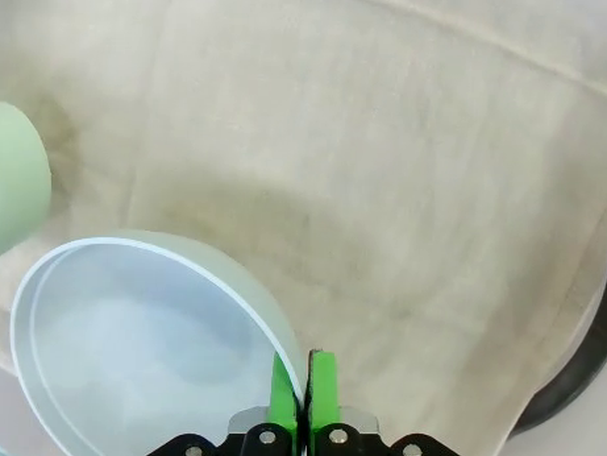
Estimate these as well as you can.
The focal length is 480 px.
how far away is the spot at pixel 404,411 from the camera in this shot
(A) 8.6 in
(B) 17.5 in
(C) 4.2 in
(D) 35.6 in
A
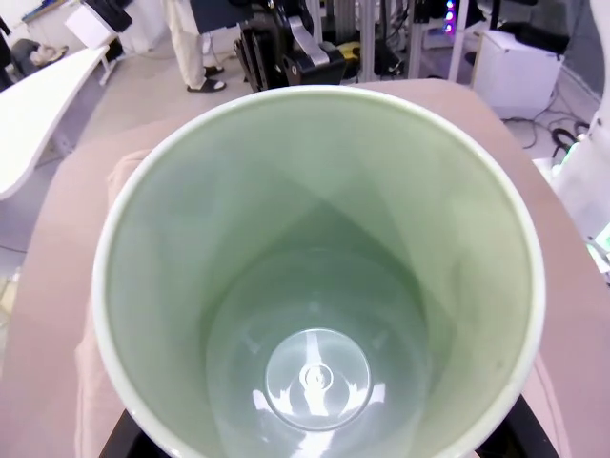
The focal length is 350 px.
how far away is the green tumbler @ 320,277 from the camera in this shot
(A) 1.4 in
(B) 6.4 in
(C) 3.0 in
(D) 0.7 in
B
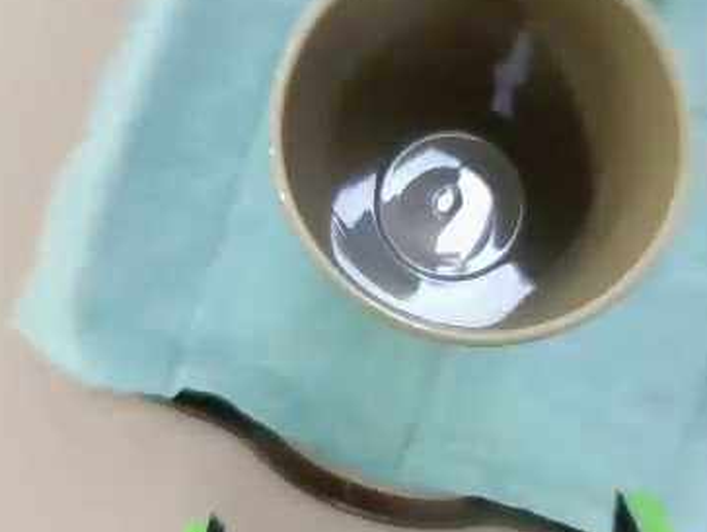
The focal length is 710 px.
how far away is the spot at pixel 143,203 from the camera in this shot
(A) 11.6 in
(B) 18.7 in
A
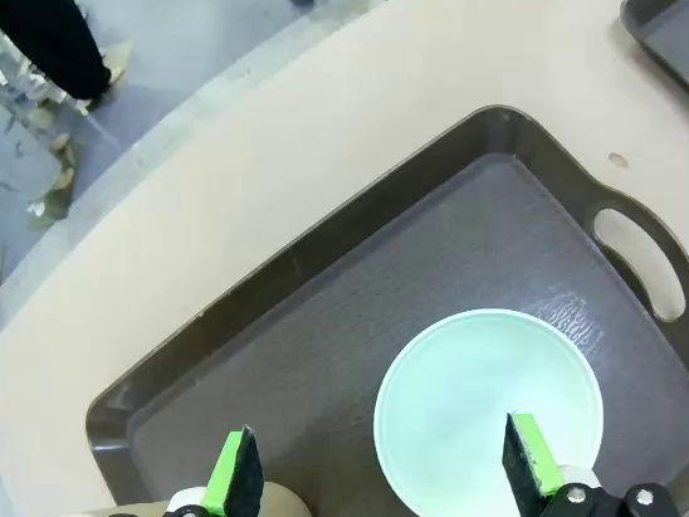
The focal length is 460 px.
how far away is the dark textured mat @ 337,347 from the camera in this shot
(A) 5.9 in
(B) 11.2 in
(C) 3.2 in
B
